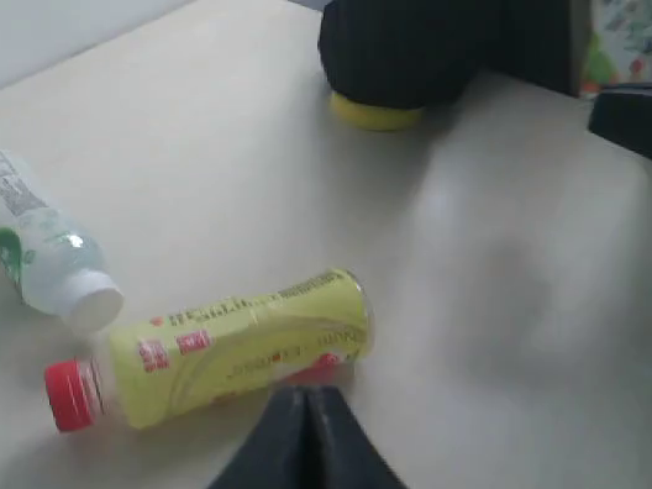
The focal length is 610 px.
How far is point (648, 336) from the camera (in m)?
0.459
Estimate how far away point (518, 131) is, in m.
0.661
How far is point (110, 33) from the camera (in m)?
0.734
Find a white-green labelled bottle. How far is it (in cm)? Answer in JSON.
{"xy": [30, 240], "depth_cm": 41.0}
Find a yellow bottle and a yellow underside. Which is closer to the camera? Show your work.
Yellow bottle: pixel (234, 347), depth: about 36.4 cm
Yellow underside: pixel (377, 116), depth: about 62.6 cm
Comparison: 36.4 < 62.6
Closer: yellow bottle
